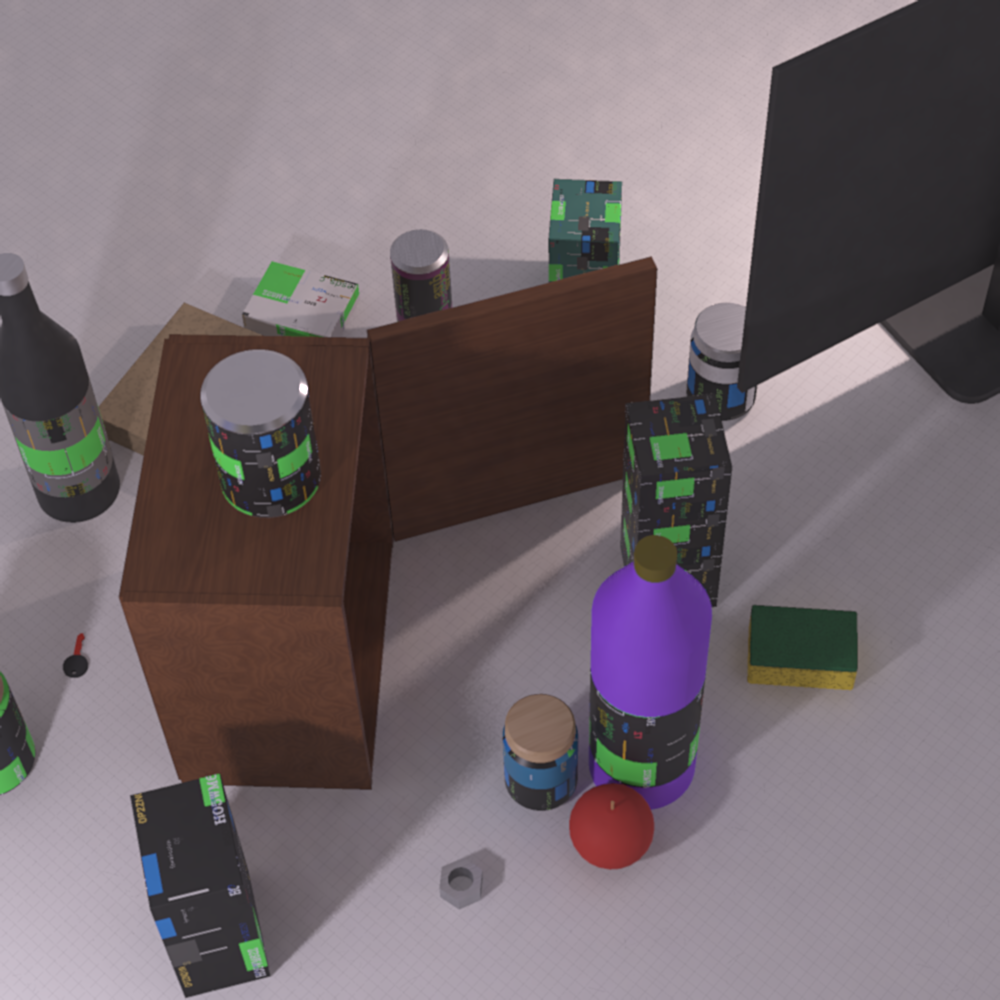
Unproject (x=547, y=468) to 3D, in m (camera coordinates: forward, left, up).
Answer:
(1.808, -0.042, 0.028)

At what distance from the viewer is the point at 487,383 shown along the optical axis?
5.530 feet

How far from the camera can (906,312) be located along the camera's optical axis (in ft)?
6.409

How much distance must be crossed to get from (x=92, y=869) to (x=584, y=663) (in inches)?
17.30

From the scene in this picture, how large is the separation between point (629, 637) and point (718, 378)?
430 mm

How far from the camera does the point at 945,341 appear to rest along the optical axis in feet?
6.338

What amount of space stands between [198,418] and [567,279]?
0.311m

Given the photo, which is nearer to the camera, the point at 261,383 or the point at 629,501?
the point at 261,383

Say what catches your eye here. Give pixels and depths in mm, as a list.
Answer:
- box (677, 482): 1621 mm
- bottle (648, 674): 1494 mm

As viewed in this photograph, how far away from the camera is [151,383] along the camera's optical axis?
1900 millimetres

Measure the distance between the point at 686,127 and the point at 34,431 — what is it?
2.512 feet

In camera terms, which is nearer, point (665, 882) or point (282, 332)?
point (665, 882)

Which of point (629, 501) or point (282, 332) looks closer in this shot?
point (629, 501)

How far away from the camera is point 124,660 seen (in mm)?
1766

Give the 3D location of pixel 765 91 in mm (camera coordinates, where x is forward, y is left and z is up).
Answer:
(2142, -275, 424)

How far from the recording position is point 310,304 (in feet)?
6.425

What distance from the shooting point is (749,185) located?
2.066 meters

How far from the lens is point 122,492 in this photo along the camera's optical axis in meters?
1.868
